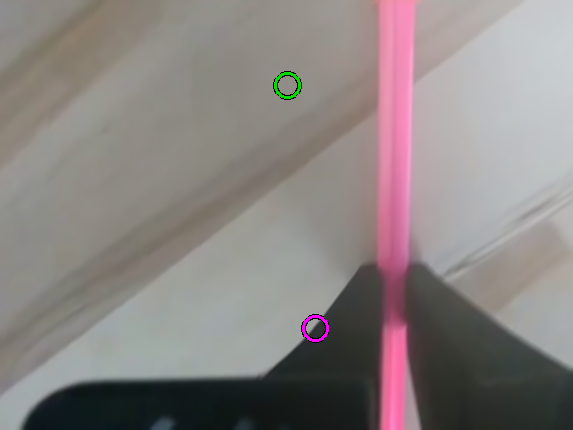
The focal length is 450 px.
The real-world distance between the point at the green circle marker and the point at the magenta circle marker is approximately 5.1 centimetres.
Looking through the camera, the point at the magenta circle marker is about 7.3 centimetres away.
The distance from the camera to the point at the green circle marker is 9.5 centimetres.
